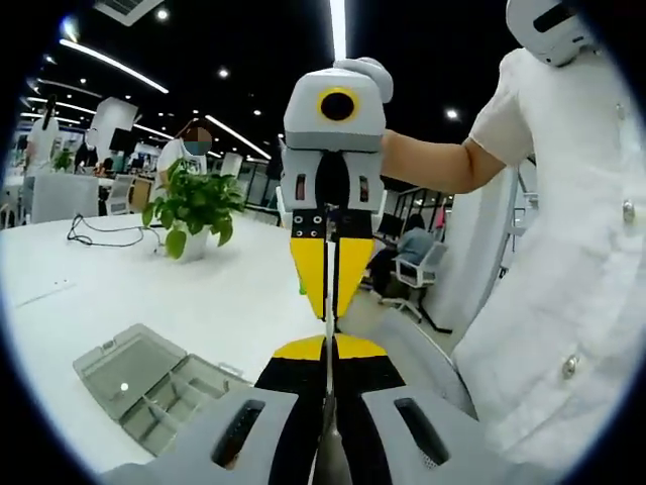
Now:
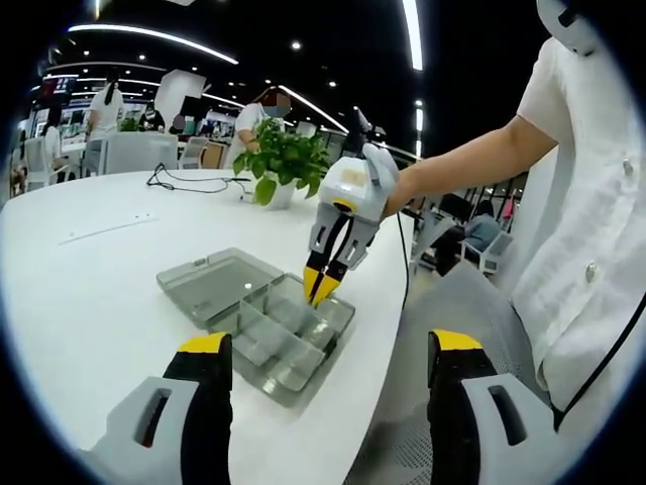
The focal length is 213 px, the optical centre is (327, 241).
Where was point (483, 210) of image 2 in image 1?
[414, 224]
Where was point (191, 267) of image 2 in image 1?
[101, 351]
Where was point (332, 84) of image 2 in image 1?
[257, 112]
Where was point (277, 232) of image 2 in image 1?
[188, 292]
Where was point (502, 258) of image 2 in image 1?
[439, 266]
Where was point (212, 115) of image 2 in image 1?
[143, 148]
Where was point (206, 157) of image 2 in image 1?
[135, 195]
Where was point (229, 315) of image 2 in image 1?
[140, 409]
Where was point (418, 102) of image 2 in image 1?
hidden
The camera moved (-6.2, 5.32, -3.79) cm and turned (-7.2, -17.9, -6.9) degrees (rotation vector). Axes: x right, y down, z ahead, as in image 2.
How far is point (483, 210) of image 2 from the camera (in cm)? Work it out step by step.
Same point in image 1: (414, 224)
Lens distortion: too large to triangulate
Depth by eye ≈ 217.7 cm
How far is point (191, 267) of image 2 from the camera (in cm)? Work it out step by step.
Same point in image 1: (101, 351)
Lens distortion: too large to triangulate
Depth by eye ≈ 26.6 cm
